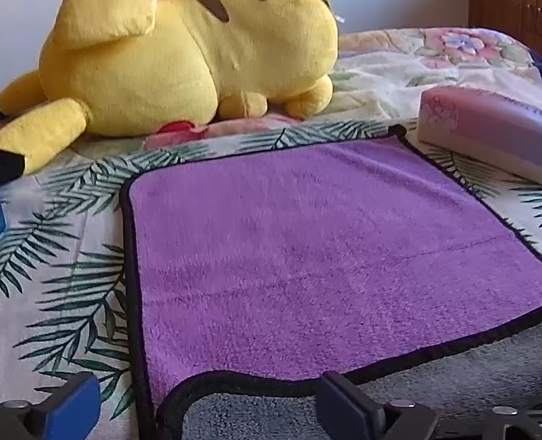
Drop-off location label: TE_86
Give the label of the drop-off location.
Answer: TE_86
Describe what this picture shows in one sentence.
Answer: A purple cloth with black edging and a grey underside lies on a leaf-patterned fabric, with a large yellow plush toy behind it and a pink object to the right.
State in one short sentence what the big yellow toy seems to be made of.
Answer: It seems to be made of soft plush fabric.
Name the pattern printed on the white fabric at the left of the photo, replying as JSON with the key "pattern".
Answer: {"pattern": "green fern-like leaves"}
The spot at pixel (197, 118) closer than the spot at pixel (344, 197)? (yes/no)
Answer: no
